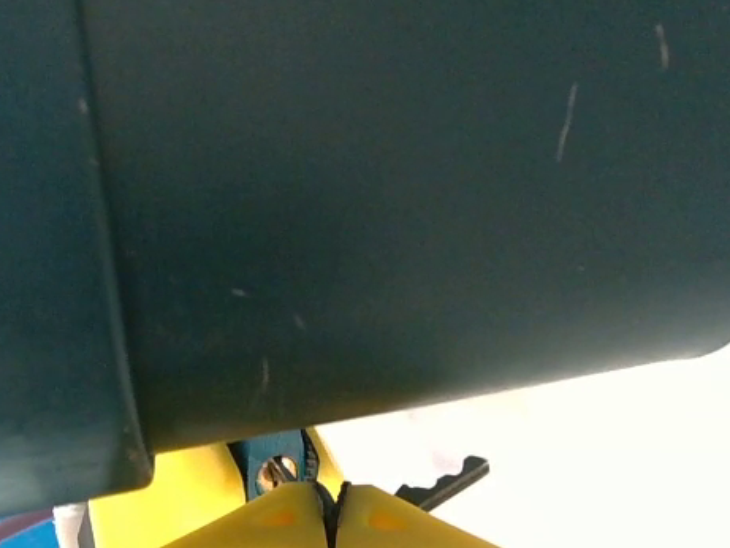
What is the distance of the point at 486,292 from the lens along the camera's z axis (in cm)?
5.7

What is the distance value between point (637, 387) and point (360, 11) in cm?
12.2

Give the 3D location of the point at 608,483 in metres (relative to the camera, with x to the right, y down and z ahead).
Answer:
(0.067, 0.058, 0.172)

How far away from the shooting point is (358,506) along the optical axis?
0.082 metres

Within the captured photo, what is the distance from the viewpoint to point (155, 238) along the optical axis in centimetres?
4.9

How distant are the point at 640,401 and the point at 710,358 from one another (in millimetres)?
28

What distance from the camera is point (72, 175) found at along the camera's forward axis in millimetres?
46

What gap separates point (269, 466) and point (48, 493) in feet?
0.200

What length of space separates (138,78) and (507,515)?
24.5 centimetres

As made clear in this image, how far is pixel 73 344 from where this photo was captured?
47 mm

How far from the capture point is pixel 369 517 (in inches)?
3.13

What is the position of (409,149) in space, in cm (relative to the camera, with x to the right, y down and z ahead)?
(0.4, -1.1, 5.4)

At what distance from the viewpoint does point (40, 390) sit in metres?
0.047

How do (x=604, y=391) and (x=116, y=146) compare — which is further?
(x=604, y=391)

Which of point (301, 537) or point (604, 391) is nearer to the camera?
point (301, 537)

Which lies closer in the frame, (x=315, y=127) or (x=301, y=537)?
(x=315, y=127)

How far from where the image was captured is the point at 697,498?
142 millimetres
